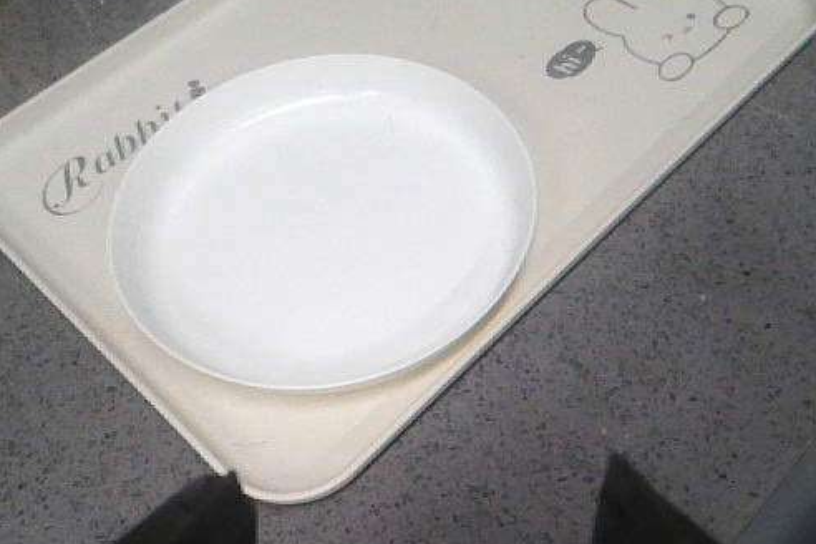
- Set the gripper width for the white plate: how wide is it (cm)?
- 18.2 centimetres
